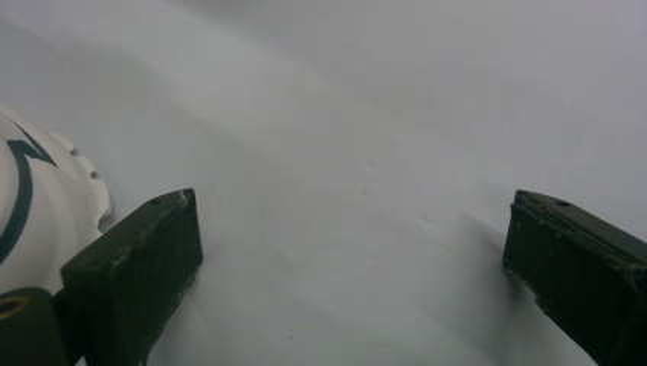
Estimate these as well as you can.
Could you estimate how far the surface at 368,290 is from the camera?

roughly 0.098 meters

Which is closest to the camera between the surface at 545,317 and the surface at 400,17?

the surface at 545,317

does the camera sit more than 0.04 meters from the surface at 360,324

yes

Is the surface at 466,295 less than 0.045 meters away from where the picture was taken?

no

